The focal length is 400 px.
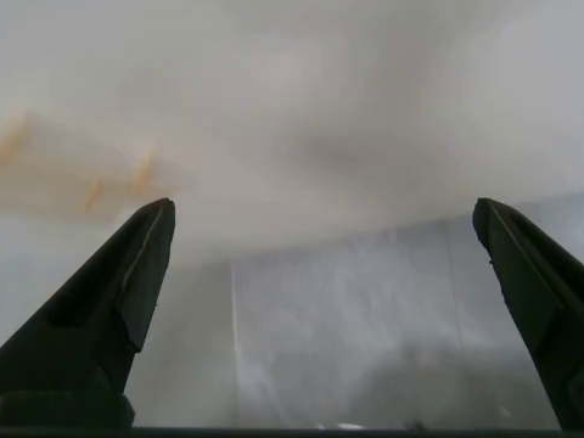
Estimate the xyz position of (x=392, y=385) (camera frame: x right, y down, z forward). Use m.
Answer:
(0.197, 0.326, 0.777)

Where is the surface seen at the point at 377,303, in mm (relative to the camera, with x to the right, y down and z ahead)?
(176, 174, 815)

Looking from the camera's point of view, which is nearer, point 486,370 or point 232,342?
point 486,370

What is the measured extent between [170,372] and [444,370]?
549 millimetres

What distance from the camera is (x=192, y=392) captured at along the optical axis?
87.5 centimetres

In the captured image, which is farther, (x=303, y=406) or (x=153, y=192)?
(x=303, y=406)

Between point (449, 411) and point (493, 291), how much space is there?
23.0cm

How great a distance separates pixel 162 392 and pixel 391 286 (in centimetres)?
51.7

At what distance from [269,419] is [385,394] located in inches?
12.49

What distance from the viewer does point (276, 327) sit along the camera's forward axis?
96.8cm

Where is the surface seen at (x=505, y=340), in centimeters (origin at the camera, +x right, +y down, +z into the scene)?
(36.1, 20.5, 66.5)

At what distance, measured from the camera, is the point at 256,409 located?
38.34 inches

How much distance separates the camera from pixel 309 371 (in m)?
0.897

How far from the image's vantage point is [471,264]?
70.9 centimetres

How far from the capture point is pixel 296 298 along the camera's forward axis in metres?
0.938

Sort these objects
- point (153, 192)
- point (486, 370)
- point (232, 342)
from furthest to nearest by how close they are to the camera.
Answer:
point (232, 342) → point (486, 370) → point (153, 192)

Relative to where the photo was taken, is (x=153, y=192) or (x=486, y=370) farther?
(x=486, y=370)

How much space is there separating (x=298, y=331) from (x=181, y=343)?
26.2 centimetres

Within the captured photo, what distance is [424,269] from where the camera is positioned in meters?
0.760

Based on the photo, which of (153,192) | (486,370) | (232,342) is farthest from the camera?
(232,342)

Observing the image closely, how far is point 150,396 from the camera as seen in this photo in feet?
2.638

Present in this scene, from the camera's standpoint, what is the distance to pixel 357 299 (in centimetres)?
84.3

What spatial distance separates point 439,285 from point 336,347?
10.56 inches
